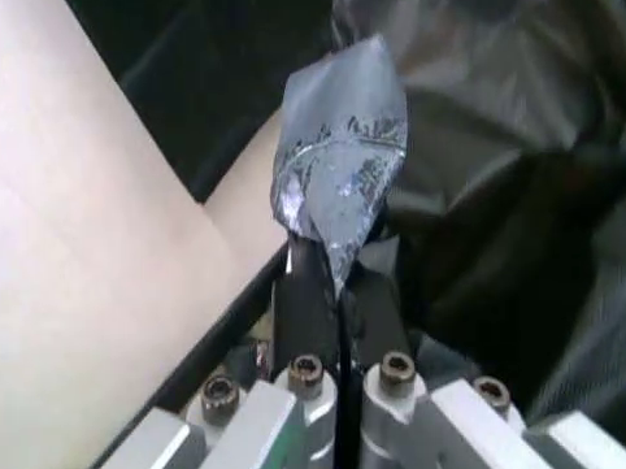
Camera-to-point column 205, row 178 range?
A: 40.0 cm B: 57.0 cm C: 81.3 cm
A
What's the depth to point column 131, row 265?
A: 42.2 cm B: 21.9 cm
A
Tell me the distance from the viewpoint to point column 16, row 383.
A: 322.5 cm B: 159.3 cm C: 78.7 cm D: 38.9 cm
D
I want to know how far point column 100, row 240 is from the camera.
A: 20.3 cm B: 39.2 cm C: 145.1 cm D: 75.4 cm
B
So how far away from us is point column 126, row 278 in this picture?
A: 24.4 cm B: 14.0 cm C: 42.4 cm D: 8.1 cm
C
what is distance of point column 46, row 79 to the camera
A: 14.6 cm B: 31.7 cm
B
What's the camera depth reading for point column 113, row 174?
A: 37.7 cm B: 63.6 cm
A
